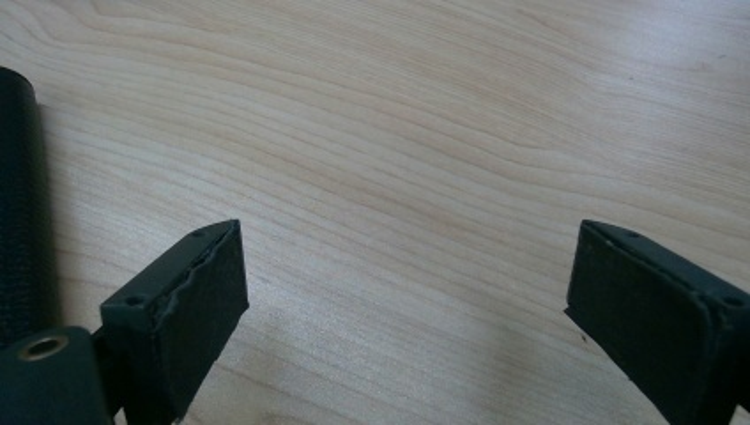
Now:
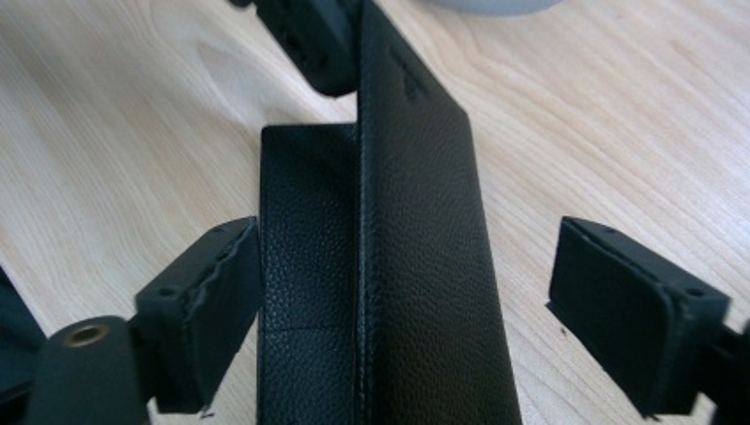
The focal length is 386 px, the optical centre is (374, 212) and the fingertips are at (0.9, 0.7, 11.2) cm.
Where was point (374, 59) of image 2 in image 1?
out of view
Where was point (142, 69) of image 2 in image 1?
out of view
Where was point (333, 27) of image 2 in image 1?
out of view
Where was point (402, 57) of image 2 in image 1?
out of view
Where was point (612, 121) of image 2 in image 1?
[267, 33]
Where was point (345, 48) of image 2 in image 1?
out of view
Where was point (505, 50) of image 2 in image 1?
[132, 5]
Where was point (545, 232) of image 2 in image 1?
[181, 164]
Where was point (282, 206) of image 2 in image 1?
out of view
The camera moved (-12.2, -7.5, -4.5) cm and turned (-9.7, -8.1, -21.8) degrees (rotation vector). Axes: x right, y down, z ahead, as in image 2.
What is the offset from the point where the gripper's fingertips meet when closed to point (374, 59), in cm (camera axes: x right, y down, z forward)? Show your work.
In image 1: out of view, so can't triangulate
Estimated depth ≈ 12.8 cm
Right of the camera = (x - centre x) * depth / focal length = (374 - 374) * 12.8 / 386 = 0.0 cm
Down from the camera = (y - centre y) * depth / focal length = (59 - 212) * 12.8 / 386 = -5.1 cm
Offset = (right, down, depth) - fingertips = (0.0, -5.1, 12.8) - (0.9, 0.7, 11.2) = (-0.9, -5.8, 1.6) cm
Would closing now pinch that exact spot? no
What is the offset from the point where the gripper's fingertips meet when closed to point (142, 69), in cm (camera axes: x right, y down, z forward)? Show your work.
In image 1: out of view, so can't triangulate
Estimated depth ≈ 20.0 cm
Right of the camera ≈ -12.2 cm
Down from the camera ≈ -7.4 cm
Offset = (right, down, depth) - fingertips = (-12.2, -7.4, 20.0) - (0.9, 0.7, 11.2) = (-13.1, -8.1, 8.8) cm
Would closing now pinch that exact spot? no
